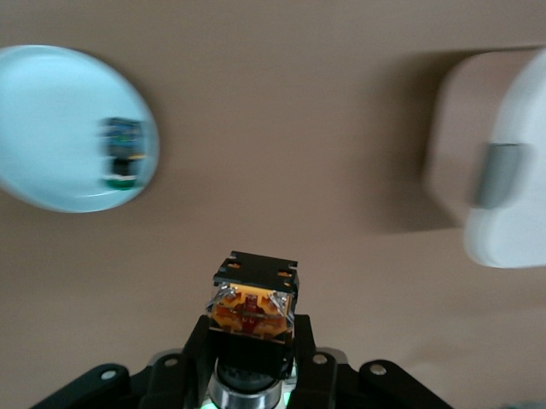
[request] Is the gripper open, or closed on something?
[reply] Closed on an object
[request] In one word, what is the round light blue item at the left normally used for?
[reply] Serving
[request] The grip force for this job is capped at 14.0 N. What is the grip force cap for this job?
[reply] 14.0 N
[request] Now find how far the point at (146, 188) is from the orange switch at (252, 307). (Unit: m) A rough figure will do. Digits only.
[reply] 0.33
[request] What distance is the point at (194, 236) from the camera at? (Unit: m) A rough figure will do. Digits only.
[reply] 0.46
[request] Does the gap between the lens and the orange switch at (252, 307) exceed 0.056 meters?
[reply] Yes.
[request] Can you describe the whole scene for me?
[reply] A black gripper at the bottom holds a small black, clear and orange part above a plain brownish surface. A round light blue plate with a small dark item on it is at the upper left, and part of a pale rounded container with a grey tab is at the right. The background is a bit blurry.
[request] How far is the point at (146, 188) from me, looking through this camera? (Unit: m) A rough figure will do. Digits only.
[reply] 0.42
